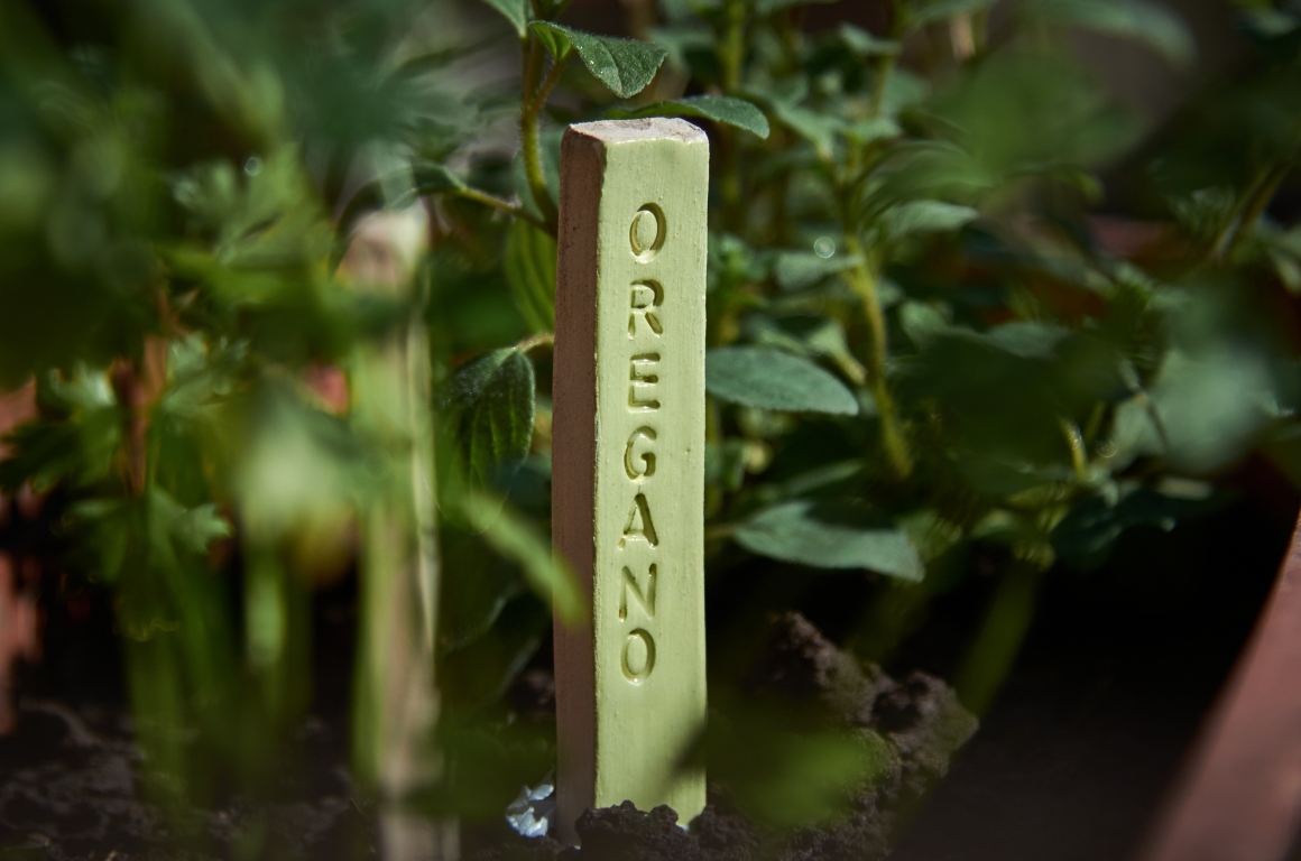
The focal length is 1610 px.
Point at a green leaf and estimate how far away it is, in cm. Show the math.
Location: (831, 538)
Edges: (743, 522), (920, 557)
Apparent size = √((920 − 743)² + (557 − 522)²) = 180 px
True size ≈ 2.4 cm
Distance = focal length × true size ÷ apparent size = 1610 × 2.4 ÷ 180 = 21.5 cm
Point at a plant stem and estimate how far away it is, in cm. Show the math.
Location: (878, 357)
Edges: (852, 232), (902, 477)
Apparent size = √((902 − 852)² + (477 − 232)²) = 250 px
True size ≈ 3.7 cm
Distance = focal length × true size ÷ apparent size = 1610 × 3.7 ÷ 250 = 23.8 cm
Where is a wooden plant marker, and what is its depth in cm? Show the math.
Location: (630, 463)
Edges: (630, 796), (635, 120)
Apparent size = √((635 − 630)² + (796 − 120)²) = 676 px
True size ≈ 7.4 cm
Distance = focal length × true size ÷ apparent size = 1610 × 7.4 ÷ 676 = 17.6 cm
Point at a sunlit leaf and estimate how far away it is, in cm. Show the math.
Location: (708, 111)
Edges: (611, 111), (766, 117)
Apparent size = √((766 − 611)² + (117 − 111)²) = 155 px
True size ≈ 1.8 cm
Distance = focal length × true size ÷ apparent size = 1610 × 1.8 ÷ 155 = 18.7 cm
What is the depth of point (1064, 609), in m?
0.260
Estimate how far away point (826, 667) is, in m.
0.220
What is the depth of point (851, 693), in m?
0.219
